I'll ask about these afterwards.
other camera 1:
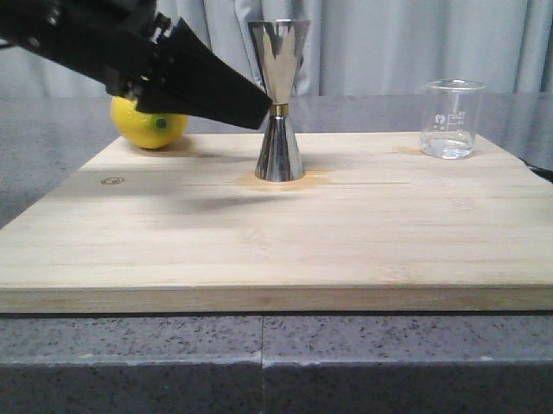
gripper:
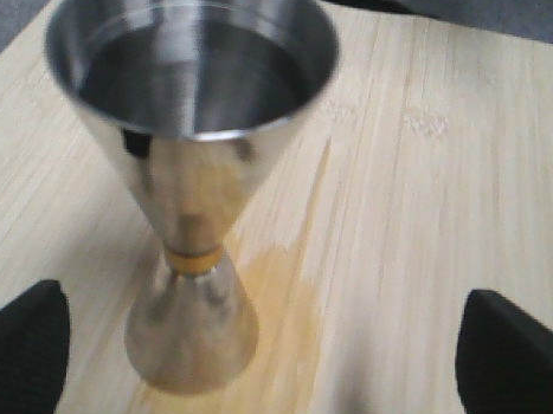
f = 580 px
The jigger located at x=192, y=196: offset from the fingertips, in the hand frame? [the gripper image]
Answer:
Left: 0.013 m, up: 0.030 m and back: 0.005 m.
